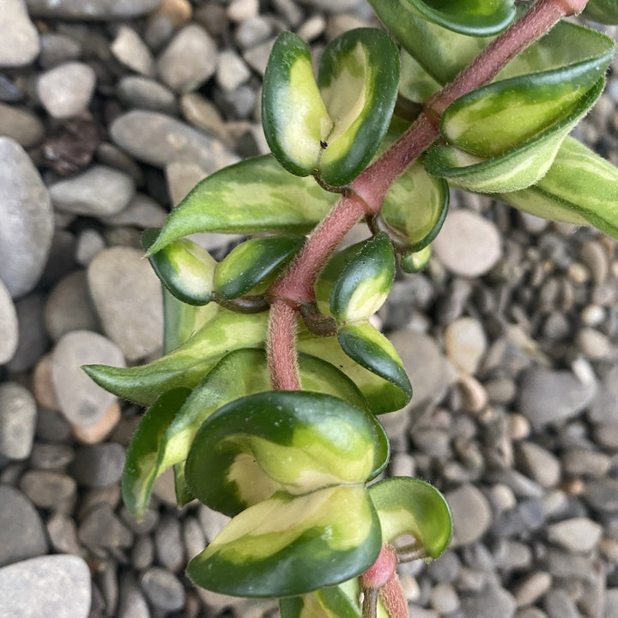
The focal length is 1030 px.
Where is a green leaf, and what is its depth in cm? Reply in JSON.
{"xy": [241, 384], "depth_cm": 21.1}
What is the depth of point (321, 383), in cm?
21.9
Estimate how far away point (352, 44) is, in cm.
23.4
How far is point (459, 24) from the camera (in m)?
0.20
